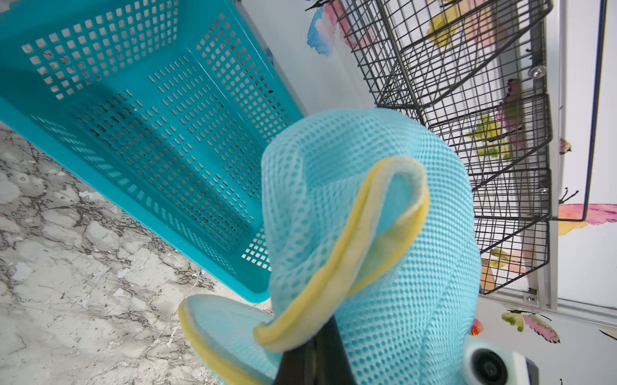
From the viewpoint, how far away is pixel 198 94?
0.353 metres

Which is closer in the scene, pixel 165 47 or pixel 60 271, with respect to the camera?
pixel 60 271

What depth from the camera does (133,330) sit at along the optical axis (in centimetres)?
29.0

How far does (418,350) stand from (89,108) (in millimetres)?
398

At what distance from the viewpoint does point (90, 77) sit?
0.847 feet

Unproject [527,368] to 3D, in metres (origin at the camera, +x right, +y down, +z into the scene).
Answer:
(0.126, 0.094, 0.126)

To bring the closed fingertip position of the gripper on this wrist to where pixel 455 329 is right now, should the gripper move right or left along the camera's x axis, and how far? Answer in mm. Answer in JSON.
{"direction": "right", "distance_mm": 77}

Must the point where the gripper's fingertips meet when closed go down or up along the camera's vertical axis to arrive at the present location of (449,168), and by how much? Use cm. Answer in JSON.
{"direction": "up", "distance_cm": 6.5}

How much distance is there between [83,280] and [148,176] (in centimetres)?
13.6

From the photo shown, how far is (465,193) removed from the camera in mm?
122

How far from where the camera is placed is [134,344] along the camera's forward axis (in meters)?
0.290

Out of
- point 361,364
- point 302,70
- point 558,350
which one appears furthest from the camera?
point 558,350

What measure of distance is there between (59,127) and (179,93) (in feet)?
0.487

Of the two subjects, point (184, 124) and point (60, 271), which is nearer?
point (60, 271)

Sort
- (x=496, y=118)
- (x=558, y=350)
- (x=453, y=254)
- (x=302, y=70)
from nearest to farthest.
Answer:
(x=453, y=254) < (x=496, y=118) < (x=302, y=70) < (x=558, y=350)

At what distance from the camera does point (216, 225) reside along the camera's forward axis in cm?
36.5

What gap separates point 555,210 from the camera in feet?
1.126

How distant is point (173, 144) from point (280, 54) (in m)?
0.236

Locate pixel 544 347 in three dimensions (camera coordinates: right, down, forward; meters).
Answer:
(0.559, 0.340, 0.516)

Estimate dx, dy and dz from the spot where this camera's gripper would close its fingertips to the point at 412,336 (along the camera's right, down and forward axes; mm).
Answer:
(45, 8, 2)

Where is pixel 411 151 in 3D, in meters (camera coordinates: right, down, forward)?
(0.051, -0.021, 0.110)

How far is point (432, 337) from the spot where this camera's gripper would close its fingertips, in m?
0.060

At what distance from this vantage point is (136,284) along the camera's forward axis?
29.4 cm

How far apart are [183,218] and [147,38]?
23.1 centimetres

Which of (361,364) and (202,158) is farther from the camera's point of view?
(202,158)

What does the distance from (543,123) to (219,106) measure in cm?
46.5

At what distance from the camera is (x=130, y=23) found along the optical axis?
24.8 cm
